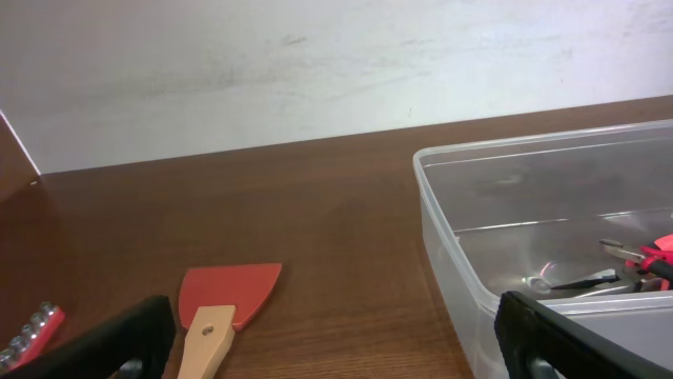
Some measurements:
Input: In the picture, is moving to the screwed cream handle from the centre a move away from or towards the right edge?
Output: away from
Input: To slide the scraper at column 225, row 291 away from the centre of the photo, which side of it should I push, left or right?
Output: right
